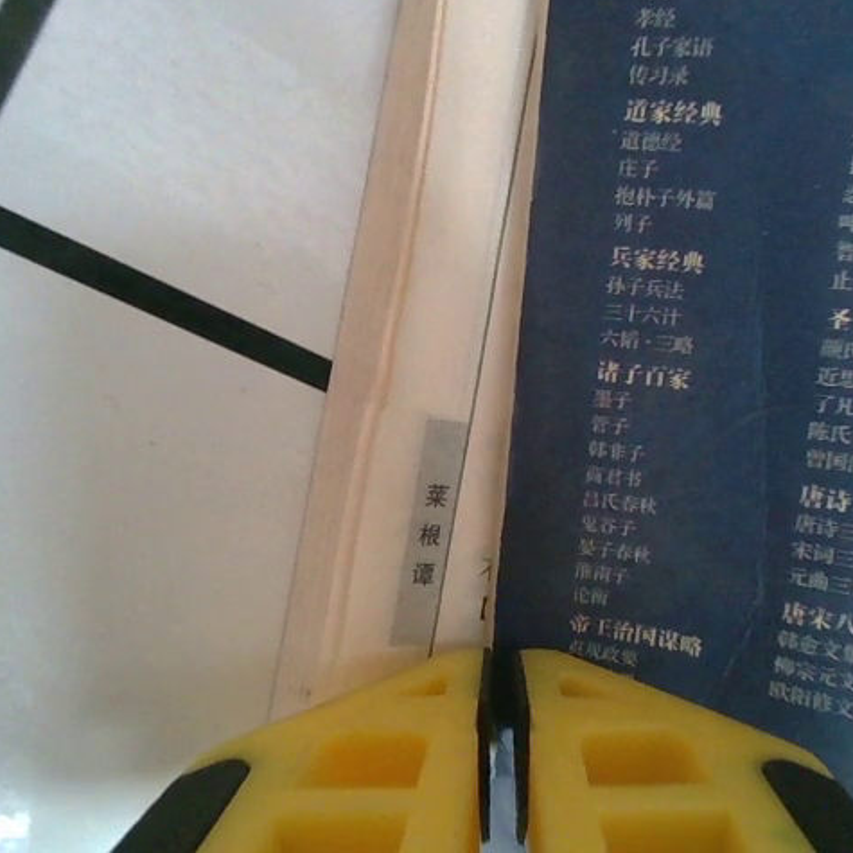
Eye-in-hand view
1. Is the book at <791, 458> on the left or right of the gripper as seen in the photo?
right
2. How far ahead along the tool axis is the book at <791, 458> from the TCP?
0.8 cm
3. In the gripper's frame of reference, is the book at <791, 458> up or down from the jaws' axis, and how much?
up: 3.0 cm
